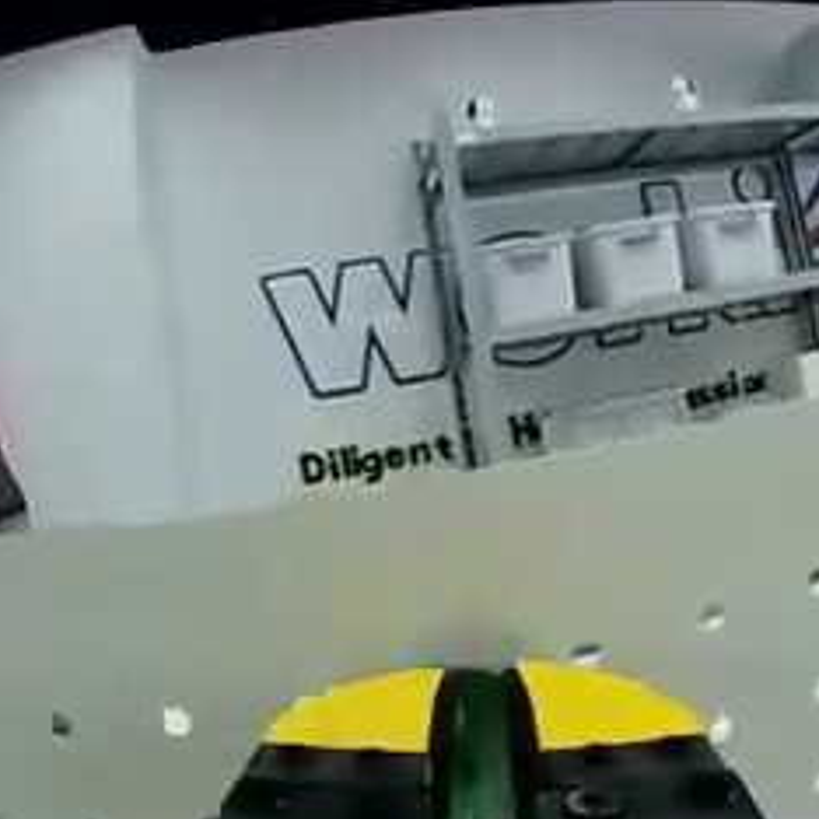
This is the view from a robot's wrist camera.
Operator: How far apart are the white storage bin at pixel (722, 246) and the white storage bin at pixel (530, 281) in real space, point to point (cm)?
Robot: They're about 60.3 centimeters apart.
